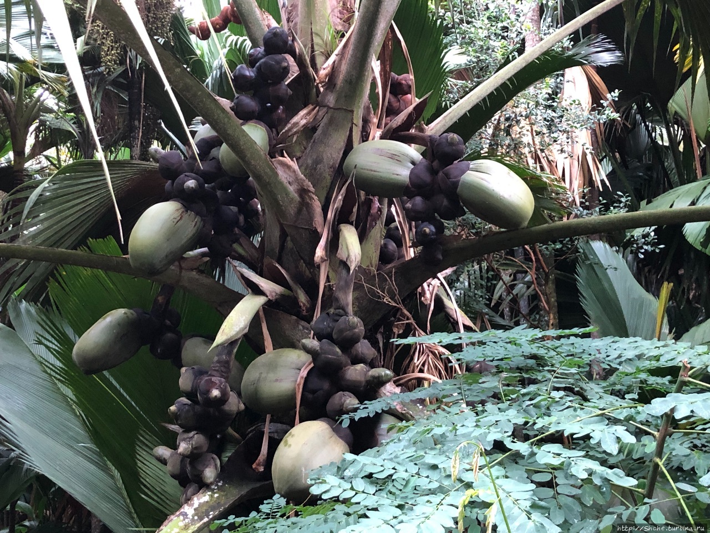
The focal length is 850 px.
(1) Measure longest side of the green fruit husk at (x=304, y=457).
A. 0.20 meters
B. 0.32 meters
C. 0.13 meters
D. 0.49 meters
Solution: B
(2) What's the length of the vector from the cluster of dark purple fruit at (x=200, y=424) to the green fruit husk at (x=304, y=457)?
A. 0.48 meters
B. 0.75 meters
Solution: A
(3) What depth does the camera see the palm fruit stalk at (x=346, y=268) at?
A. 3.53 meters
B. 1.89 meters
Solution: A
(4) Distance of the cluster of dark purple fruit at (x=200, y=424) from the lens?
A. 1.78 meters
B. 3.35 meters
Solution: B
